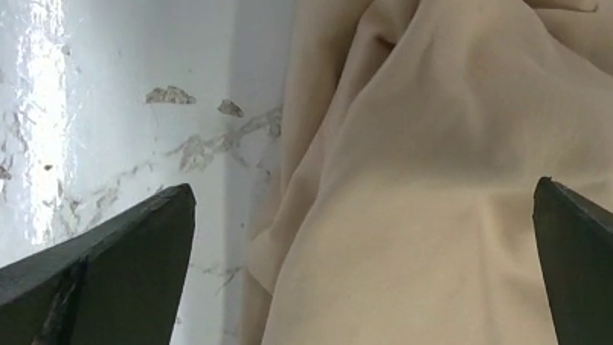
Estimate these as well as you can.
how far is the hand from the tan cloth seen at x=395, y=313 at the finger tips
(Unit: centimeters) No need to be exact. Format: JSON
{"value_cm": 8}

